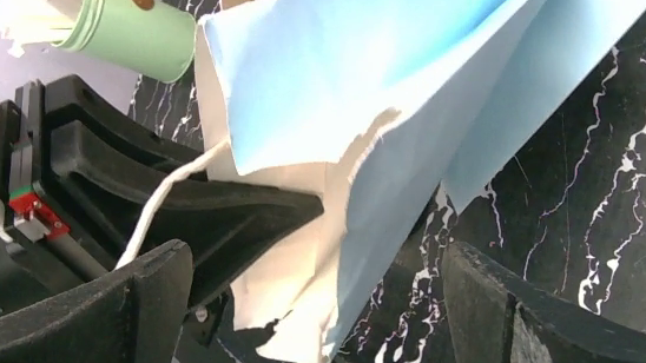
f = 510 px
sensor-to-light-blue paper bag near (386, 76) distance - 19.4 cm
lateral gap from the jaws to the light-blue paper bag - 2.6 cm right
